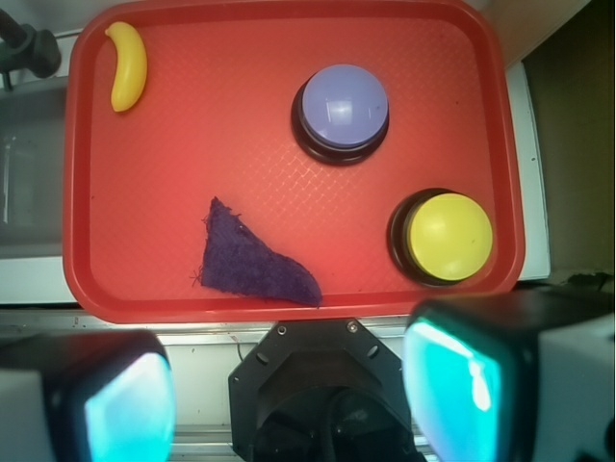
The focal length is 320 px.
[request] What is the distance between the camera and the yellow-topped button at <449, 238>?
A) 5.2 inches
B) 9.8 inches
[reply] B) 9.8 inches
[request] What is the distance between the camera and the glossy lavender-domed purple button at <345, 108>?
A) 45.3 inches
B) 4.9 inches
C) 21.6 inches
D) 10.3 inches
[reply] D) 10.3 inches
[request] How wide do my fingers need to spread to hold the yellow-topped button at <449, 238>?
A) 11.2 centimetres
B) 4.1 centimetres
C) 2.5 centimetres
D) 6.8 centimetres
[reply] D) 6.8 centimetres
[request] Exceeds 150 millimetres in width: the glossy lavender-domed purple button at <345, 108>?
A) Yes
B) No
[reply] B) No
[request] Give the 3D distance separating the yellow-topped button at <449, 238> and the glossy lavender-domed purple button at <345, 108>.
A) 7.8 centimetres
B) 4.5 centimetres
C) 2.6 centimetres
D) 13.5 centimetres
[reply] D) 13.5 centimetres
